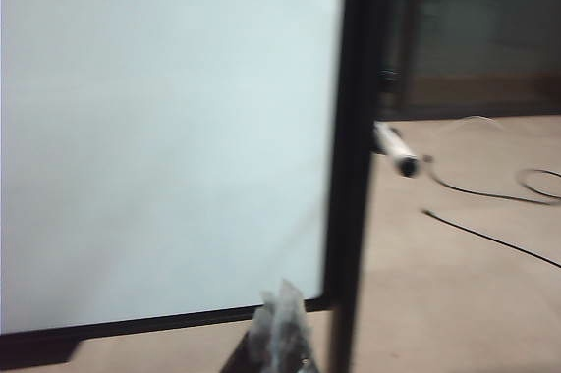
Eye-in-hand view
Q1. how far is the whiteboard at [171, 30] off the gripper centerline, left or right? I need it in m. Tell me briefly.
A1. Something like 0.096 meters to the left.

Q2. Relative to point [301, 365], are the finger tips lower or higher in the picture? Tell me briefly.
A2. In the picture, the finger tips appear higher than point [301, 365].

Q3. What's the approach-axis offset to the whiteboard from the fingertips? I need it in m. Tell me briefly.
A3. Roughly 0.232 meters.

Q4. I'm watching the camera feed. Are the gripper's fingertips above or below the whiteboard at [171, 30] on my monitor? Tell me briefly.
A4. The gripper's fingertips appear below the whiteboard at [171, 30] in the image.

